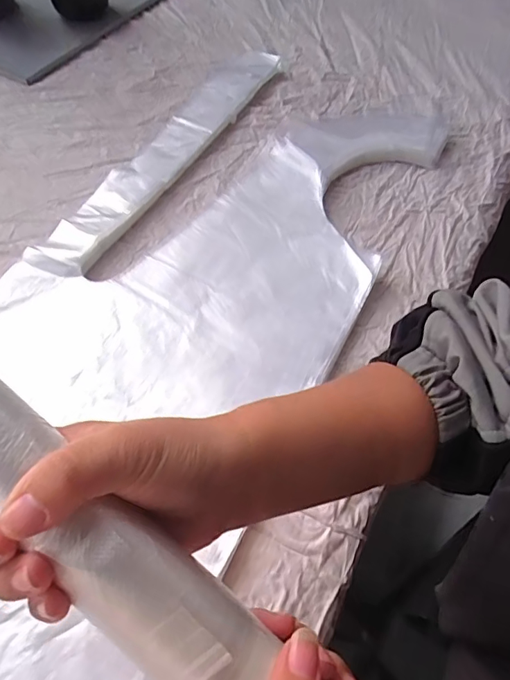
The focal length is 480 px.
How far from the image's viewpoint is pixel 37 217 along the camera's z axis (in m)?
0.517

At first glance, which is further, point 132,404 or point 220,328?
point 220,328

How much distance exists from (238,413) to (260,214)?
323mm

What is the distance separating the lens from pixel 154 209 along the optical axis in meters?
0.532

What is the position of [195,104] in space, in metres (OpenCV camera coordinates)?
(-0.076, -0.300, 0.612)

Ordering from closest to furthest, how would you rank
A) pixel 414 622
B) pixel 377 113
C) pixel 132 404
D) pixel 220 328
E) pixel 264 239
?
1. pixel 414 622
2. pixel 132 404
3. pixel 220 328
4. pixel 264 239
5. pixel 377 113

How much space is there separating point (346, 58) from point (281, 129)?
10.06 inches

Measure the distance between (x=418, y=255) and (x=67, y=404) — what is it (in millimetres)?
370

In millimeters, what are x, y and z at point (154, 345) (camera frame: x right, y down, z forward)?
(-88, 5, 421)

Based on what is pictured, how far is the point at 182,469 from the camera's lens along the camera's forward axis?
7.64 inches

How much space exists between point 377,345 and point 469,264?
158 millimetres

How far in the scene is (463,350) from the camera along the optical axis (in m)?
0.266

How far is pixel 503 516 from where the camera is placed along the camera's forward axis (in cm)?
14.7

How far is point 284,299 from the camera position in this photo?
455 millimetres

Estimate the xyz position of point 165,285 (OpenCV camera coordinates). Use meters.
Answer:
(-0.084, -0.051, 0.454)

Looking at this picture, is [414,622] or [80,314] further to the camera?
[80,314]

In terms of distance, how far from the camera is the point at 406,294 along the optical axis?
0.475 m

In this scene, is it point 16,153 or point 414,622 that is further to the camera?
point 16,153

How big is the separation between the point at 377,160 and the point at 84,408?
1.427ft

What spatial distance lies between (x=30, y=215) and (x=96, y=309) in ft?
0.541

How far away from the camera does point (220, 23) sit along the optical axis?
756 mm

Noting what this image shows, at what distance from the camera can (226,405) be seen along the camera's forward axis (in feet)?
1.310

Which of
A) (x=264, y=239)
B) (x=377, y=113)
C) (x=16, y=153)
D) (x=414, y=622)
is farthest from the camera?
(x=377, y=113)
